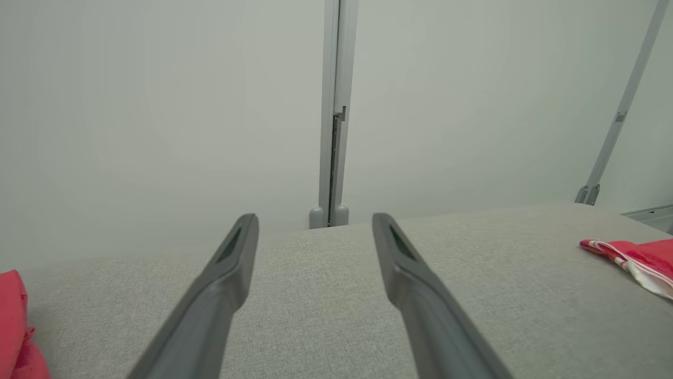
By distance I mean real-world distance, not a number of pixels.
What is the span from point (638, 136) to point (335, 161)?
3.653ft

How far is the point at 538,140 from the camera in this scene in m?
0.92

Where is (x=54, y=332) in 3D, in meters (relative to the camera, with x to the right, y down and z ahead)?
(-0.244, 0.125, 0.231)

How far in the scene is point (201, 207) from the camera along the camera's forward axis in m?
0.67

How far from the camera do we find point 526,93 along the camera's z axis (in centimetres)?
83.2

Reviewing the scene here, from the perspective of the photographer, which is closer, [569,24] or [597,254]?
[597,254]

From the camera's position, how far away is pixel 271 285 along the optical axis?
306mm

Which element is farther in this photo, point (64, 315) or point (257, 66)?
point (257, 66)

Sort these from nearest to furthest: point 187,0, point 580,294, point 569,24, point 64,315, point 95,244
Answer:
point 64,315, point 580,294, point 187,0, point 95,244, point 569,24

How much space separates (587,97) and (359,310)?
1.06 metres

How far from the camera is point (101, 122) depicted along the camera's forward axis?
0.53 meters

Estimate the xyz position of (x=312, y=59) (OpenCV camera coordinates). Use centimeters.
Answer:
(-5.2, -28.2, 62.0)

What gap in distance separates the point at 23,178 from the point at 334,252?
64.5cm

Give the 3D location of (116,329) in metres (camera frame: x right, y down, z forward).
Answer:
(-0.192, 0.123, 0.241)

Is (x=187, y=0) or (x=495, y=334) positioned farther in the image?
(x=187, y=0)

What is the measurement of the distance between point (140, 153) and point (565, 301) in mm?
725

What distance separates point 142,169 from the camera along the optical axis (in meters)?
0.59

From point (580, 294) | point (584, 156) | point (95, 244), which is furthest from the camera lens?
point (584, 156)

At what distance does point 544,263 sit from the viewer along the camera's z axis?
372 millimetres

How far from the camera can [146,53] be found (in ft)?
1.68

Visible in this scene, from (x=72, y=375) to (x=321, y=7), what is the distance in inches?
26.21

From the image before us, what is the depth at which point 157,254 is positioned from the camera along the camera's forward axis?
36.0 cm

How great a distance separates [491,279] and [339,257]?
0.17 metres
